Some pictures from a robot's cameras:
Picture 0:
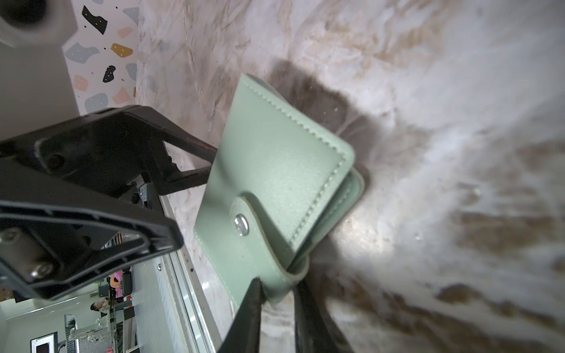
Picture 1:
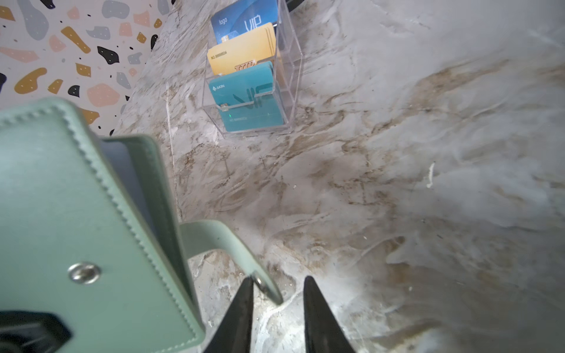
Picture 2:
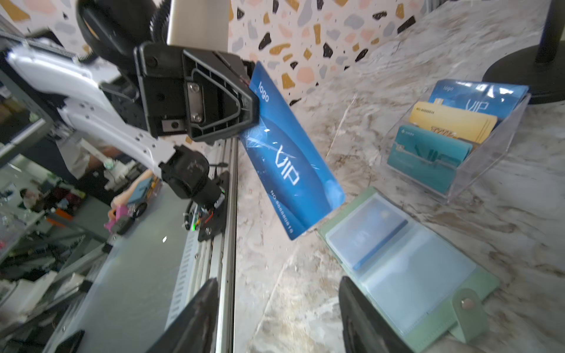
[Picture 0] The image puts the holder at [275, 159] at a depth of 7.7 centimetres.
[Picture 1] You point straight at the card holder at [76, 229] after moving 6.5 centimetres left and 4.3 centimetres up.
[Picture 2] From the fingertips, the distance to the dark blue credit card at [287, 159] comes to 5.9 centimetres.
